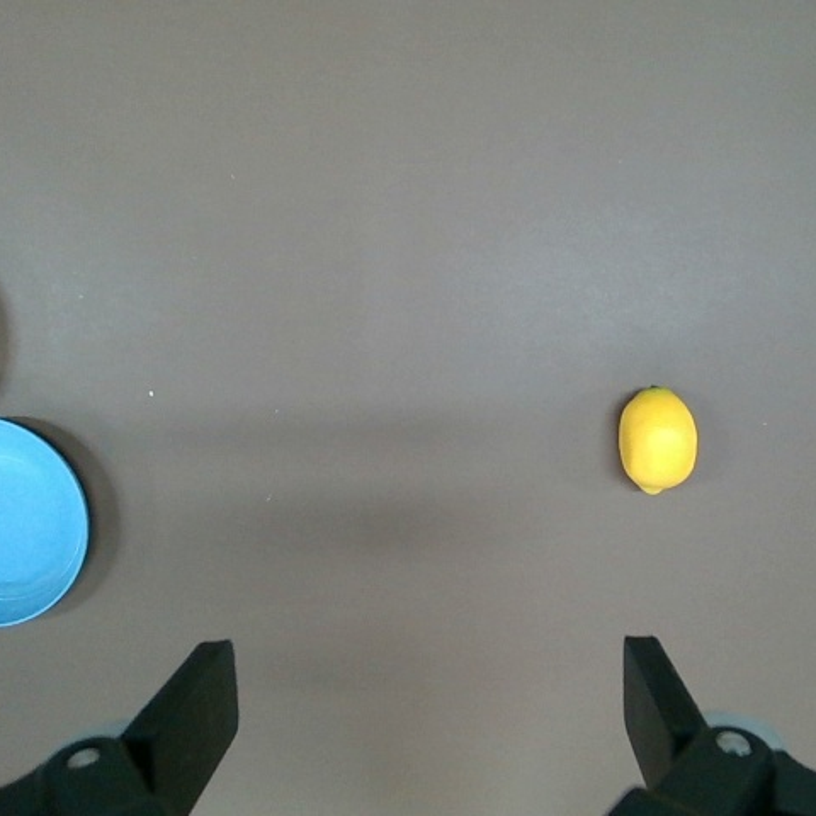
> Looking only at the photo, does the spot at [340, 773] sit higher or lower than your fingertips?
lower
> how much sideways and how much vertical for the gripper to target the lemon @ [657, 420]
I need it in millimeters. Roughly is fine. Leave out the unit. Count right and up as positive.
(166, 7)
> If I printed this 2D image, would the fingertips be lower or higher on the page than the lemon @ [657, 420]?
lower
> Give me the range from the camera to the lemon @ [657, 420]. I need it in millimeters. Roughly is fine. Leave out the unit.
545
